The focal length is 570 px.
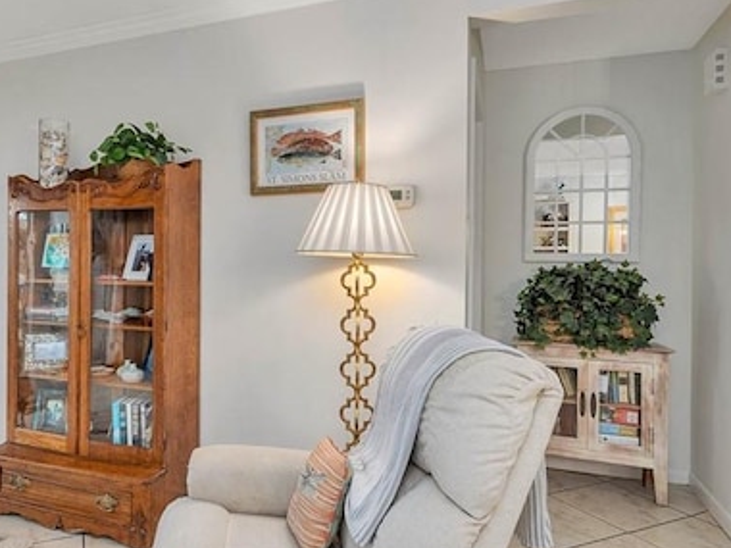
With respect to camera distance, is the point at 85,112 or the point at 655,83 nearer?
the point at 85,112

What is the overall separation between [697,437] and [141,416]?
303 centimetres

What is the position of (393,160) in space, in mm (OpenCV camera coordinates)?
(109, -500, 2536)

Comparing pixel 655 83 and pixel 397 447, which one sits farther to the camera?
pixel 655 83

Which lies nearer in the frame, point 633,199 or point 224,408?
point 224,408

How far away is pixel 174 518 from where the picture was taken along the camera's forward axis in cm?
171

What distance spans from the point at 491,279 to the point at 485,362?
2.41 m

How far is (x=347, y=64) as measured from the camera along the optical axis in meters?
2.60

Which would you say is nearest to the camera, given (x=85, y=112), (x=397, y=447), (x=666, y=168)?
(x=397, y=447)

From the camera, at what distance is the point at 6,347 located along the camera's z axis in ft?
9.53

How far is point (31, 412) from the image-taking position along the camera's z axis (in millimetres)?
2737

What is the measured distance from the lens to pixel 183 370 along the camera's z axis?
2623 mm

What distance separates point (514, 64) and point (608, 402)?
2.08 m

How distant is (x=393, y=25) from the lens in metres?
2.54

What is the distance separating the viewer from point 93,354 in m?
2.64

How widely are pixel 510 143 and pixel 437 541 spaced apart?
294cm

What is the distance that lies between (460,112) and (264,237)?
105 cm

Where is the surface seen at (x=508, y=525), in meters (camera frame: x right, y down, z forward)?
(0.33, 0.59, 1.38)

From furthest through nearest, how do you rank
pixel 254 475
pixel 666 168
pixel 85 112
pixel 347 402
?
pixel 666 168 → pixel 85 112 → pixel 347 402 → pixel 254 475

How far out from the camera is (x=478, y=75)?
3.20 meters

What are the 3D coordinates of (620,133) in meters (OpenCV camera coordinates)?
(1.51, -0.85, 3.63)

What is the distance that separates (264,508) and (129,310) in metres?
1.29

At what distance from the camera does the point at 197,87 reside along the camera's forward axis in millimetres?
2814
